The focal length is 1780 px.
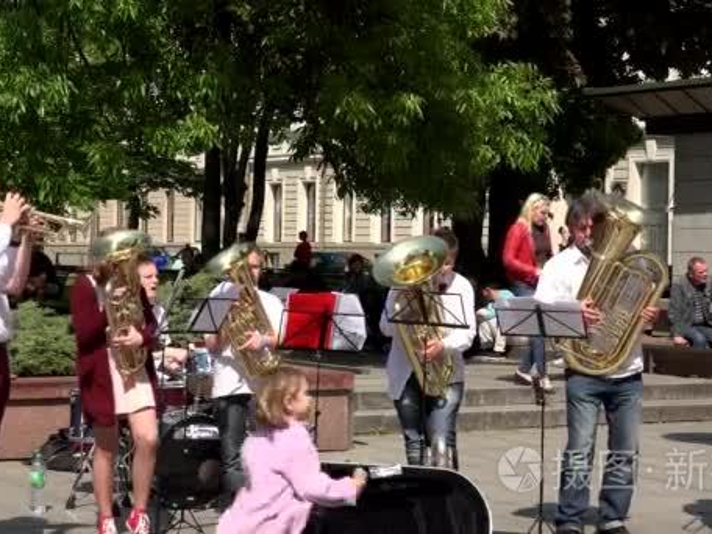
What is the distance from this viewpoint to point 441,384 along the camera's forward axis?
9.87m

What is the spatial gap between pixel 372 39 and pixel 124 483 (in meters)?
8.68

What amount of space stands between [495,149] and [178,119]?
13.2 feet

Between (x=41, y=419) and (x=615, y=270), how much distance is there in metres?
5.40

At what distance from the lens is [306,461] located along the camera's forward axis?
7330 millimetres

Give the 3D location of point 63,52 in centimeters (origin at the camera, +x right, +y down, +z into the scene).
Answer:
(-300, -220, 1829)

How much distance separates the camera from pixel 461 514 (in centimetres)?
788

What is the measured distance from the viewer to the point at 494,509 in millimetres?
10822

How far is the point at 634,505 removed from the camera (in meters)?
11.2

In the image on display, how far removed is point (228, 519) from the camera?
24.3ft

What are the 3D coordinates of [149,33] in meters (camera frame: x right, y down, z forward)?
(-2.12, -2.39, 18.27)

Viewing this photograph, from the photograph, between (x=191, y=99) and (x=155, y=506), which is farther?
(x=191, y=99)

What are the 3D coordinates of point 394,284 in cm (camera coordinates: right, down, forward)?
(20, 10, 946)

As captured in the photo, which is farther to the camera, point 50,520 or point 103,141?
point 103,141

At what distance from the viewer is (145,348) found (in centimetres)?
906

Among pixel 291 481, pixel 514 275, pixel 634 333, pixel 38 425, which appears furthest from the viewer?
pixel 514 275

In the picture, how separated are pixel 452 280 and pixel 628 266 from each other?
1301 millimetres

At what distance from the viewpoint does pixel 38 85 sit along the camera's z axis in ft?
58.9

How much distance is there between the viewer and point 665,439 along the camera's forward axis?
15107 millimetres

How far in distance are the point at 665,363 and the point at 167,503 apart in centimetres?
997

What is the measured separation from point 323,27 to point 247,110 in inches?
46.3

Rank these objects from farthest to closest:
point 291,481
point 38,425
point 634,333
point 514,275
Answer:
point 514,275
point 38,425
point 634,333
point 291,481

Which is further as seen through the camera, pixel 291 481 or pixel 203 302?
pixel 203 302
